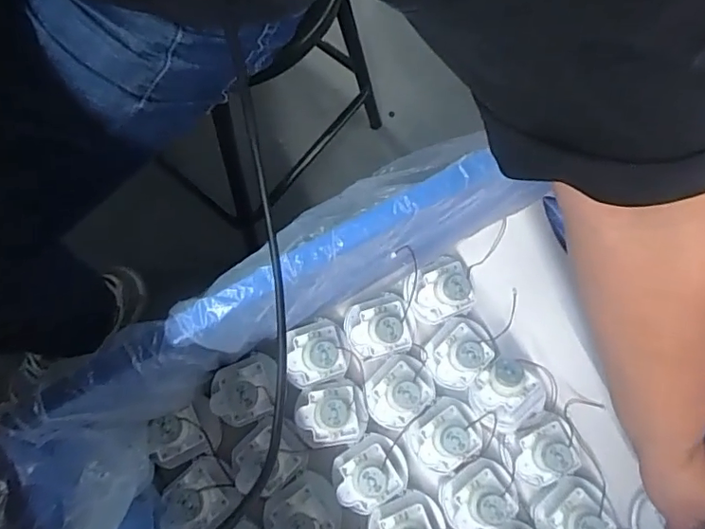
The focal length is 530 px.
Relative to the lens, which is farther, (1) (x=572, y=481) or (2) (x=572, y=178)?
(1) (x=572, y=481)

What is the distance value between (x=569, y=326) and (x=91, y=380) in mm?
463

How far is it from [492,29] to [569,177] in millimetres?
93

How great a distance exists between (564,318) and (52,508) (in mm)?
491

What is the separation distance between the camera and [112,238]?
32.29 inches

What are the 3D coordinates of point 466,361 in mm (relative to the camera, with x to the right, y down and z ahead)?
(103, 88, 488)

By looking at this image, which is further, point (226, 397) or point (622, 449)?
point (622, 449)

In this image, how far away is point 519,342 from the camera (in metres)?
0.561

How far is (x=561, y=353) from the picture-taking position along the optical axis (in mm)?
562

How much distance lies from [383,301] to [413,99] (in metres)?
0.613

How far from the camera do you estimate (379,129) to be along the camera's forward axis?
100.9cm

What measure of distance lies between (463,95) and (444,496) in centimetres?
78.0

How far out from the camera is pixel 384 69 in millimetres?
999

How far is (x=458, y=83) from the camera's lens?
1.039 m

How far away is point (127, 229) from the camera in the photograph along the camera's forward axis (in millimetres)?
837

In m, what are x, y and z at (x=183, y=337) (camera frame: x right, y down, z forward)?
(-0.111, 0.047, 0.341)

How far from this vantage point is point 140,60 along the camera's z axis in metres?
0.385

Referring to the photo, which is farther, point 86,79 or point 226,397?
point 226,397

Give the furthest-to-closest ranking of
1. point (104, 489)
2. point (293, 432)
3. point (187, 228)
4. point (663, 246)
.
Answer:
point (187, 228)
point (293, 432)
point (104, 489)
point (663, 246)

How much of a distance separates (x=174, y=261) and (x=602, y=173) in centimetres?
76.6

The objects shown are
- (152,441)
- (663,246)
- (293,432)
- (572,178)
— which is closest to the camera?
(572,178)

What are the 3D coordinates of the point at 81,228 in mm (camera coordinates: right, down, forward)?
(-411, -55, 782)

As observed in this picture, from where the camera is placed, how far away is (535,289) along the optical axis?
0.578 m
